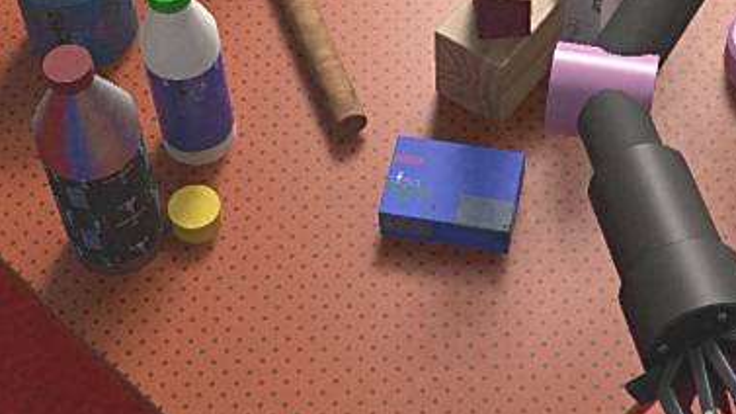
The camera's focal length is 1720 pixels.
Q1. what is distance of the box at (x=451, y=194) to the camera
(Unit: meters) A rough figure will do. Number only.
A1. 1.2

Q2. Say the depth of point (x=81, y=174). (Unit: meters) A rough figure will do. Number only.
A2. 1.1

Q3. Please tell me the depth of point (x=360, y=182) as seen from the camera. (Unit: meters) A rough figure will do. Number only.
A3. 1.2

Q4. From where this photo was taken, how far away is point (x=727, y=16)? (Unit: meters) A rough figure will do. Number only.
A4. 1.3

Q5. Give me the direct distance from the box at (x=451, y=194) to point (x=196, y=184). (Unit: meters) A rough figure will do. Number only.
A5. 0.2

